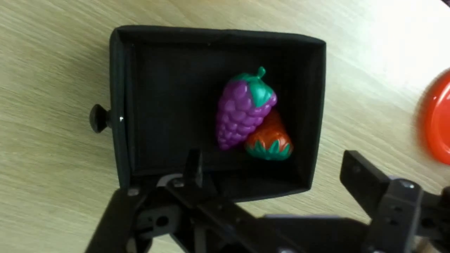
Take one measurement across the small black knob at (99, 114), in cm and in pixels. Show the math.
True span ≈ 2.2 cm
Edge pixels: (99, 104), (100, 132)
Span in pixels = √((100 - 99)² + (132 - 104)²) = 28 px
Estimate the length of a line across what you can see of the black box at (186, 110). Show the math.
True span ≈ 17.2 cm
Edge pixels: (111, 104), (321, 121)
Span in pixels = √((321 - 111)² + (121 - 104)²) = 211 px
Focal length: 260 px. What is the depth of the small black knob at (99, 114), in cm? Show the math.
Depth = focal length · true span / span in pixels = 260 · 2.2 / 28 = 20.4 cm
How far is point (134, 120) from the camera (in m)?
0.243
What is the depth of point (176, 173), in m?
0.267
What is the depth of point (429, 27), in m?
0.304
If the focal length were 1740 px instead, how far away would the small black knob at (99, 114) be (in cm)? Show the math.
Depth = focal length · true span / span in pixels = 1740 · 2.2 / 28 = 136.7 cm
